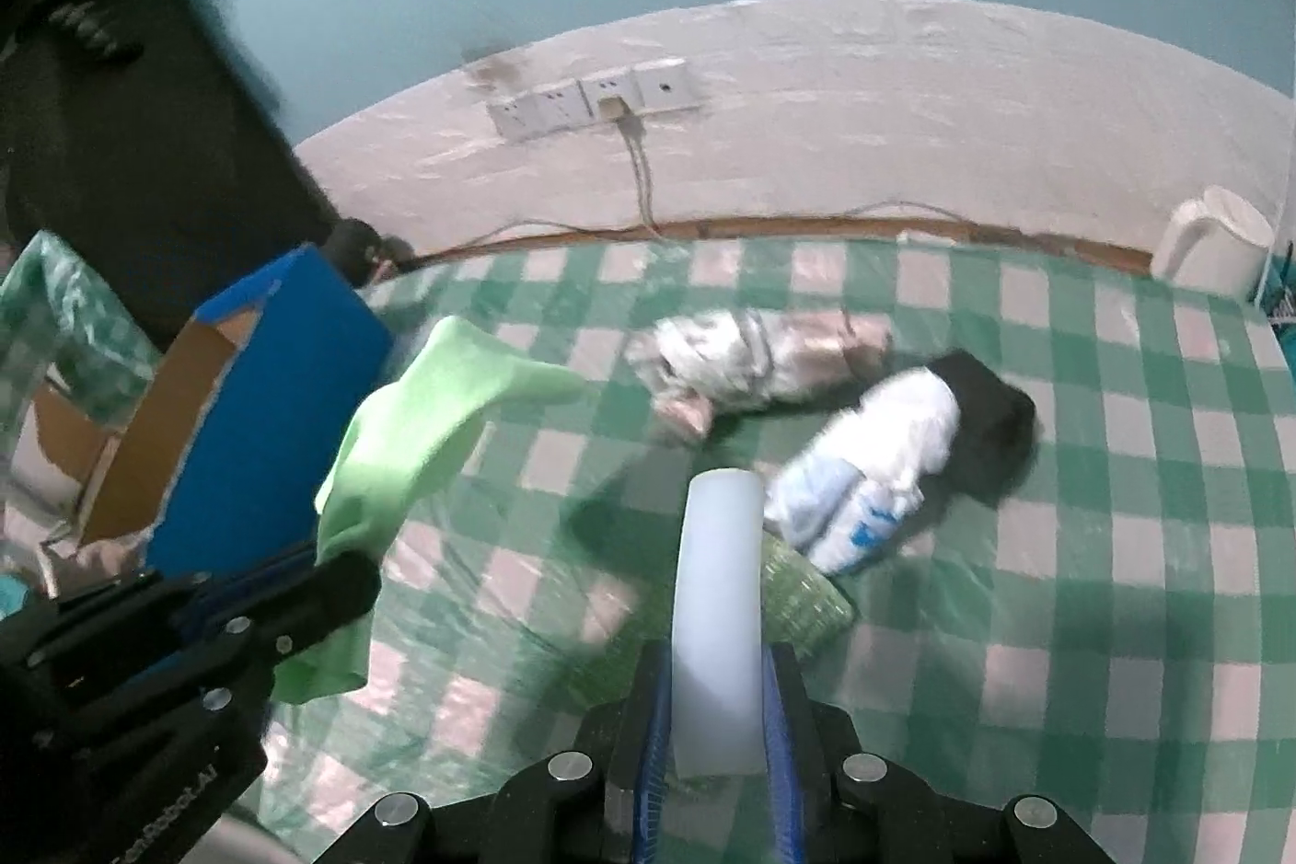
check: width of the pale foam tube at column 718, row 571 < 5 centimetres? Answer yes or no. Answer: Yes.
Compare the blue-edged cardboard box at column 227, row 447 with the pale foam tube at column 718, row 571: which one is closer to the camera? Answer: The pale foam tube.
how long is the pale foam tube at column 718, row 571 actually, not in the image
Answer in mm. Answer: 67 millimetres.
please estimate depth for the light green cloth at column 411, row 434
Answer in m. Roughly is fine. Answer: 0.14 metres.
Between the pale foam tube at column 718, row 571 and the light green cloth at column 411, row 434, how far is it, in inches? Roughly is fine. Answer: 4 inches.
